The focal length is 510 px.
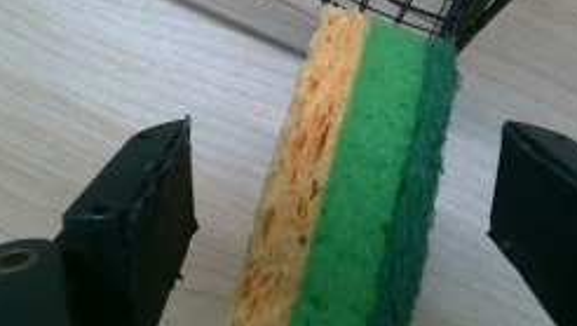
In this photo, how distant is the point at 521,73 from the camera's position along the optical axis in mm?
178

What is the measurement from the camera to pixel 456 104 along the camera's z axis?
178 mm

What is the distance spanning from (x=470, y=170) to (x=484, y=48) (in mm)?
45

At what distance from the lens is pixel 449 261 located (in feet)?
0.565

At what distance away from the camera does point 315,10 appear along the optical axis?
18.4cm

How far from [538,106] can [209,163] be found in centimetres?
11.7

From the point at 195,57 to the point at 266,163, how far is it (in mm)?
46

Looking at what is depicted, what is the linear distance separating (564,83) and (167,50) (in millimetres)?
143

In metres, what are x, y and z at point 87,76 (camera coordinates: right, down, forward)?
(-0.073, -0.032, 0.185)

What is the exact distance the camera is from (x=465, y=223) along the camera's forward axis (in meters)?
0.173

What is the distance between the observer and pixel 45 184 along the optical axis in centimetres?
18.1

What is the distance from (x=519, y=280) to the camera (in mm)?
170

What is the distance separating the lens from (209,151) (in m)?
0.180

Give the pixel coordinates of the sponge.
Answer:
[343,228]

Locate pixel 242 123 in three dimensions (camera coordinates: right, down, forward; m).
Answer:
(-0.016, -0.014, 0.181)
